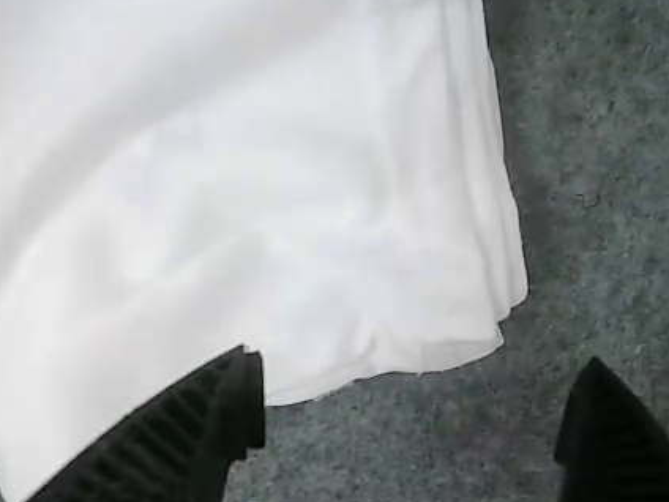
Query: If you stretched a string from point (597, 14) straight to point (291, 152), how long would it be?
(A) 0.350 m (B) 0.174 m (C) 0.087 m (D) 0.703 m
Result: (C) 0.087 m
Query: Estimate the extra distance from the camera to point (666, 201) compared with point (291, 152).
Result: 0.032 m.
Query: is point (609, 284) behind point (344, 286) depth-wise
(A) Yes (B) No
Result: (A) Yes
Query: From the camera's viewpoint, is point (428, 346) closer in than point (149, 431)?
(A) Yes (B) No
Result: (B) No
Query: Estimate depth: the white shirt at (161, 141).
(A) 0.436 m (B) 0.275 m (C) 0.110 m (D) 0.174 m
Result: (D) 0.174 m
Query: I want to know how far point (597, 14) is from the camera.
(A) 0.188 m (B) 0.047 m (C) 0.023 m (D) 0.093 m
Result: (A) 0.188 m
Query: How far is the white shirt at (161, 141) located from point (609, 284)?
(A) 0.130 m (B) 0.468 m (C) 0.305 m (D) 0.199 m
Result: (A) 0.130 m
